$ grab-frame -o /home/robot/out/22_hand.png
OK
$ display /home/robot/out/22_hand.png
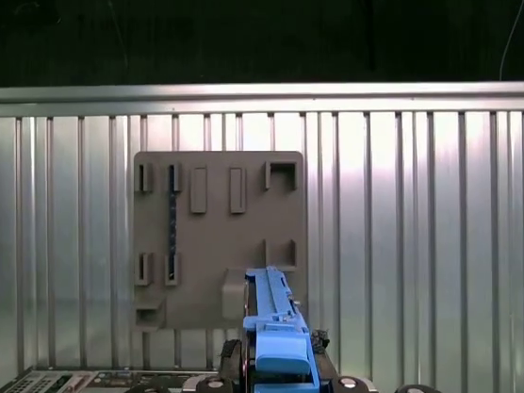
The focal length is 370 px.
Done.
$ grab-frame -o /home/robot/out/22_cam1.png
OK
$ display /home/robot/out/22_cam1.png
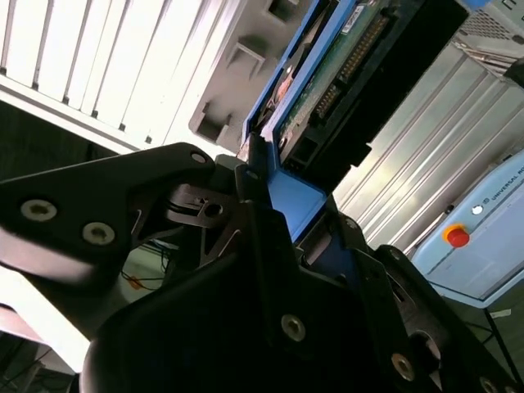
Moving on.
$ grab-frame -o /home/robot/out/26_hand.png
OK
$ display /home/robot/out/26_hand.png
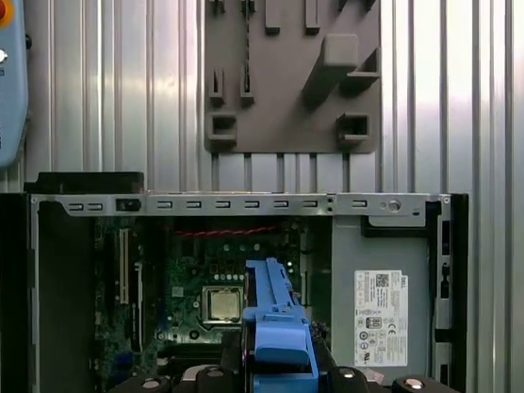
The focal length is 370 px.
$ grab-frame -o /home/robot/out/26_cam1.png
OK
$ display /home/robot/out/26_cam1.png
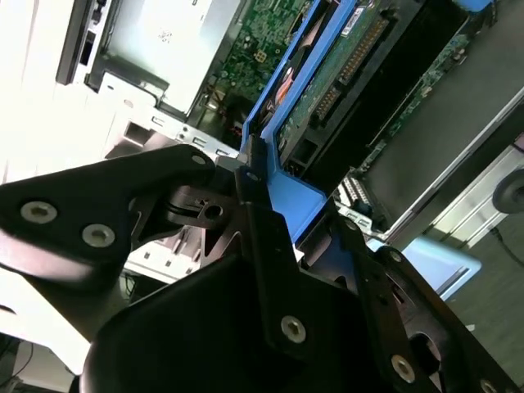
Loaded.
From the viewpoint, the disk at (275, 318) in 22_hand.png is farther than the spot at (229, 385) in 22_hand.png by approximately 5 centimetres.
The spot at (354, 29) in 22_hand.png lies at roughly 130 centimetres from the camera.
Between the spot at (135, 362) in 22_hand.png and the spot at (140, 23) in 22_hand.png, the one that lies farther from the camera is the spot at (140, 23) in 22_hand.png.
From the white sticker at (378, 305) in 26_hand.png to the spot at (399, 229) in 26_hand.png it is 6 centimetres.
